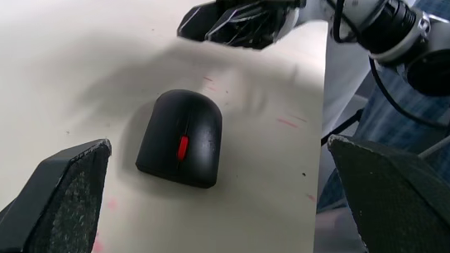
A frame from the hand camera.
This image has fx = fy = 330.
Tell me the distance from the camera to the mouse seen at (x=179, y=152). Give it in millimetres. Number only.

219

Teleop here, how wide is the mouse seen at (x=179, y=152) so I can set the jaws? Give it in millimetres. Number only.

56

